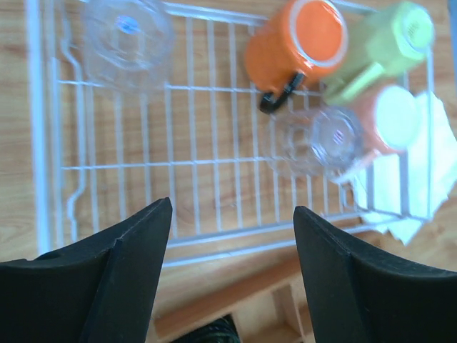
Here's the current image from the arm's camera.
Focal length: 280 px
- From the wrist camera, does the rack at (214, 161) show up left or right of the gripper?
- Left for the rack at (214, 161).
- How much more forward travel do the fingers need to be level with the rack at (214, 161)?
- It's 170 mm.
